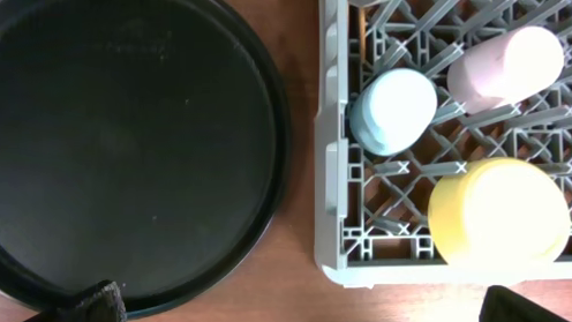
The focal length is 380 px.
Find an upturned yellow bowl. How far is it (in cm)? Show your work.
Position in the image: (501, 212)
Opposite edges: (500, 157), (500, 269)
Size in the image = 269 - 157 = 112 px
Real size ≈ 9.6 cm
Depth = focal length * real size / size in the image = 380 * 9.6 / 112 = 32.6 cm
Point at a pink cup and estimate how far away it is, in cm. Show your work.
Position in the image: (506, 67)
Opposite edges: (493, 38), (518, 102)
Size in the image = sqrt((518 - 493)^2 + (102 - 38)^2) = 69 px
Real size ≈ 6.2 cm
Depth = focal length * real size / size in the image = 380 * 6.2 / 69 = 34.1 cm
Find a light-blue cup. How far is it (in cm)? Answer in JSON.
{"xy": [392, 109], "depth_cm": 31.4}
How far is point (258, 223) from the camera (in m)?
0.40
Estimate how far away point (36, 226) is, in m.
0.38
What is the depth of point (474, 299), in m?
0.42
